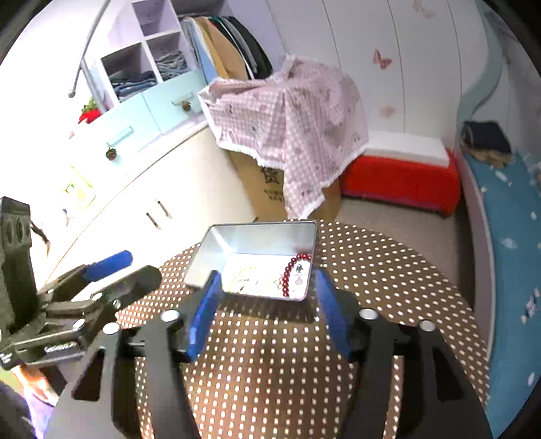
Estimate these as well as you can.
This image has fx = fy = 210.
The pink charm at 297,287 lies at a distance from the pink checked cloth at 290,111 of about 0.636m.
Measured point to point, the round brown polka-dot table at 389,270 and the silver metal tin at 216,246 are 0.229m apart.
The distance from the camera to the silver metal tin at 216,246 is 0.283m.
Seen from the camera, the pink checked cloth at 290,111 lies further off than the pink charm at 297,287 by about 0.418m.
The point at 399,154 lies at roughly 0.931m from the camera.
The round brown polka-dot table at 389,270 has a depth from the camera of 0.222m.
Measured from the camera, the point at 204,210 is 1.020m away.
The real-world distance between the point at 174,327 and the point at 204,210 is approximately 0.994m.
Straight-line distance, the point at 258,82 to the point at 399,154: 0.856m.
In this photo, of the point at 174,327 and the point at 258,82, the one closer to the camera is the point at 174,327.
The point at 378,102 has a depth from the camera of 1.017m.
